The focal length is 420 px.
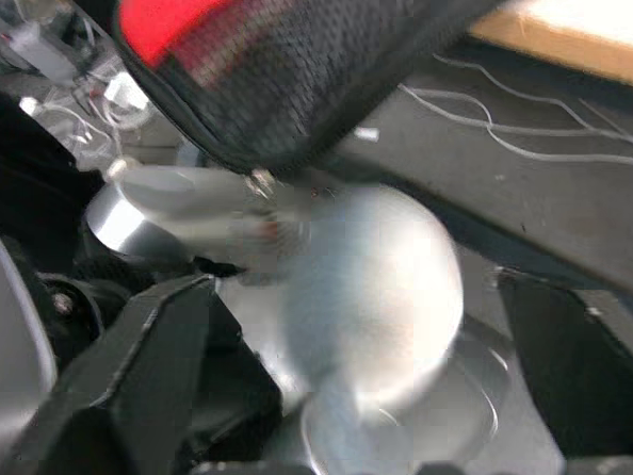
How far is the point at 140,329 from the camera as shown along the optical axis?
0.070 metres

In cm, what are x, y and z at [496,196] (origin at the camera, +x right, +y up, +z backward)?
(37.0, 8.5, -87.1)

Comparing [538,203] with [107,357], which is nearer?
[107,357]

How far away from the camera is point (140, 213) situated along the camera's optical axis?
0.317 m

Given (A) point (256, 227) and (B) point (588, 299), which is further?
(A) point (256, 227)

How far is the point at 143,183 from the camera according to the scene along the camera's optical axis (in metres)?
0.339

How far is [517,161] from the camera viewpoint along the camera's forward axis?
34.58 inches

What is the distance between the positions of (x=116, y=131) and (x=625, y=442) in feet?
4.433

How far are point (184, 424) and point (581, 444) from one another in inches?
3.03

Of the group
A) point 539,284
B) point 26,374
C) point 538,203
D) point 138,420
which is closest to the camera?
point 138,420

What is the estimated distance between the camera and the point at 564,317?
0.268ft

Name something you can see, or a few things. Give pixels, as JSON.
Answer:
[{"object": "blurred grey-white round pouch", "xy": [380, 291]}]

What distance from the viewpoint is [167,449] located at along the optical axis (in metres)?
0.077

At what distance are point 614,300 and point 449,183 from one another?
85.4 centimetres

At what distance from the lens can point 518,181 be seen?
869 mm

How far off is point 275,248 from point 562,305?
0.322 m

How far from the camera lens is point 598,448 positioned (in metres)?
0.072

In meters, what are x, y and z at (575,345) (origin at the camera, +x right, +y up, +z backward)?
(0.048, -0.020, -0.078)
